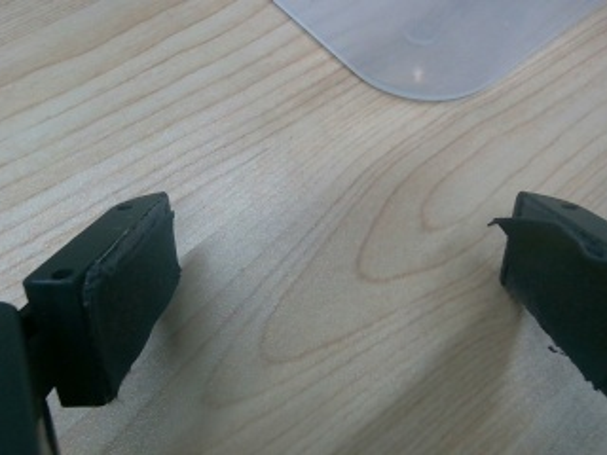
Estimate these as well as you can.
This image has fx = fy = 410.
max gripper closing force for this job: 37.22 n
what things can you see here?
two dark gripper fingers, a wood-grain surface, a translucent flat-looking piece

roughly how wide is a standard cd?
about 12 cm

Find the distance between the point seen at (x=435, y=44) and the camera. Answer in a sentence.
The depth is 136mm.

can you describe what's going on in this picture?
a light wood-grain surface fills most of the view, with dark gripper fingers at the left and right edges. a translucent, pale plastic-looking piece with rounded corners pokes in from the top. nothing is between the fingers.

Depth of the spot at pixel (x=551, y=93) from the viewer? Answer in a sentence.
It's roughly 129mm from the lens.

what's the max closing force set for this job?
37.22 n

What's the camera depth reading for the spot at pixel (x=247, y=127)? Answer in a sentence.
I'd estimate 124mm.

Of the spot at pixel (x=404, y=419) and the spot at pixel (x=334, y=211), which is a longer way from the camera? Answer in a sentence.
That would be the spot at pixel (x=334, y=211).

